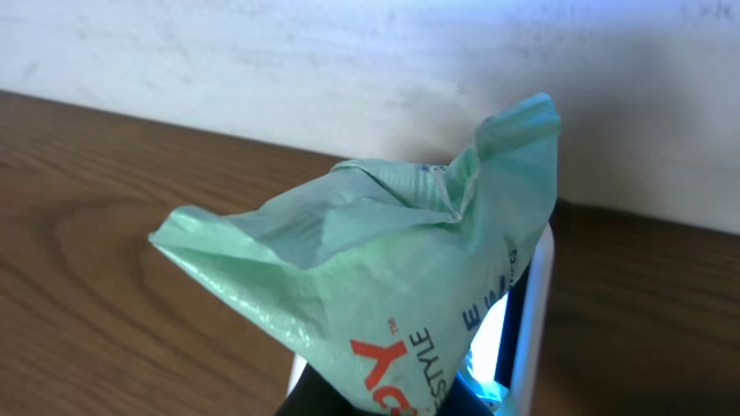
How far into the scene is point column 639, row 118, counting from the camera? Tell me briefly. Its depth is about 13.7 cm.
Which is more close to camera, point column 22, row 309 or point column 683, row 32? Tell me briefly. Looks like point column 683, row 32.
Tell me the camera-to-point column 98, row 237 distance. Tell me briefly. 26.6 cm.
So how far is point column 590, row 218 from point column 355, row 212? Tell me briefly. The distance is about 19.4 cm.
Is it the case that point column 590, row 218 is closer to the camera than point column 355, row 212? No
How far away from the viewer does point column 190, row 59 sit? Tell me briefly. Approximately 19.7 cm.
